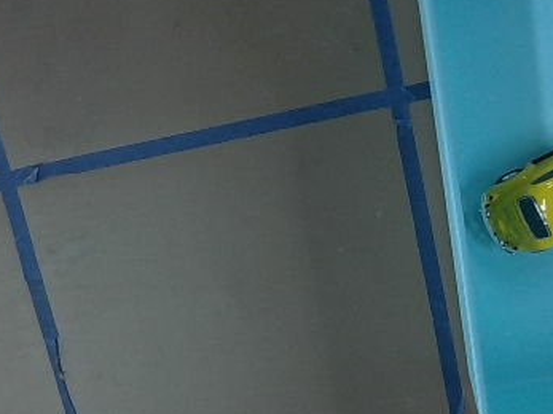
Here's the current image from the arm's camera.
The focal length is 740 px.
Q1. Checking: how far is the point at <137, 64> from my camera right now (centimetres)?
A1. 43.3 cm.

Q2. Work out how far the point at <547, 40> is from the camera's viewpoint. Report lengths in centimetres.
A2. 41.1 cm.

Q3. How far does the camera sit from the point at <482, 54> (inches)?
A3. 16.4 in.

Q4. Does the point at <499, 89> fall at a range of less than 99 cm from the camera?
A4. Yes.

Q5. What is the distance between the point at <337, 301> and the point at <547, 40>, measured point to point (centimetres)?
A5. 19.6 cm.

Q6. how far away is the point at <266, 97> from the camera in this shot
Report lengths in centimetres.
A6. 43.1 cm.

